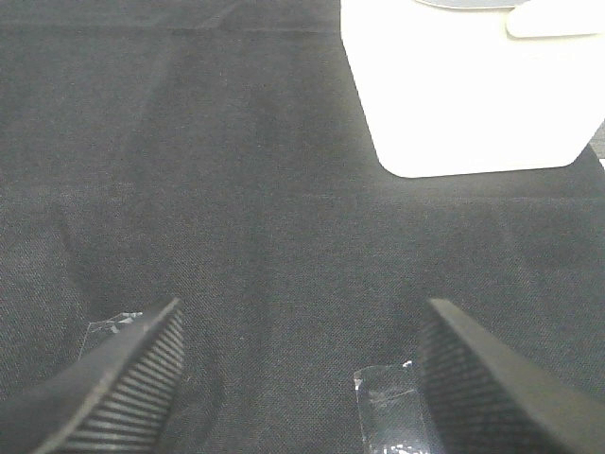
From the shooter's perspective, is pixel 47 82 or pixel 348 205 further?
pixel 47 82

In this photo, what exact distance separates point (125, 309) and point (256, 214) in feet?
0.476

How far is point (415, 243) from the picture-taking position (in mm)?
439

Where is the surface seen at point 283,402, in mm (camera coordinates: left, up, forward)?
(14, -139, 345)

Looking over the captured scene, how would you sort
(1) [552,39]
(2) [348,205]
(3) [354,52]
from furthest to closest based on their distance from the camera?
(3) [354,52]
(2) [348,205]
(1) [552,39]

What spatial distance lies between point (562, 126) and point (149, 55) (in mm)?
505

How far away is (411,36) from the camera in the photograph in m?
0.364

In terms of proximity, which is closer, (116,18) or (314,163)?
(314,163)

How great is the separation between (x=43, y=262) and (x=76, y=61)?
0.322 meters

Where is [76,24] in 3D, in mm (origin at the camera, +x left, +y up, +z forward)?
(325, 268, 686)

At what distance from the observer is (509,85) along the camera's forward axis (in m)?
0.396

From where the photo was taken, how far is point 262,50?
2.134ft

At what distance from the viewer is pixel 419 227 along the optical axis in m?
0.452

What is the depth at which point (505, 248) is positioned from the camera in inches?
17.20

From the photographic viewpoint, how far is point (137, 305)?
396 mm

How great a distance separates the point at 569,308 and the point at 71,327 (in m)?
0.407

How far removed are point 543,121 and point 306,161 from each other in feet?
0.754

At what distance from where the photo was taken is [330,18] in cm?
71.0

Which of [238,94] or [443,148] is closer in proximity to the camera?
[443,148]

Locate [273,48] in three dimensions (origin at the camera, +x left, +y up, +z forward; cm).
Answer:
(4.0, 22.3, 65.4)

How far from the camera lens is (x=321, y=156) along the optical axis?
1.689ft

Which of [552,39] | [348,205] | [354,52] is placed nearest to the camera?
[552,39]

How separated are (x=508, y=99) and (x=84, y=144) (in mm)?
432
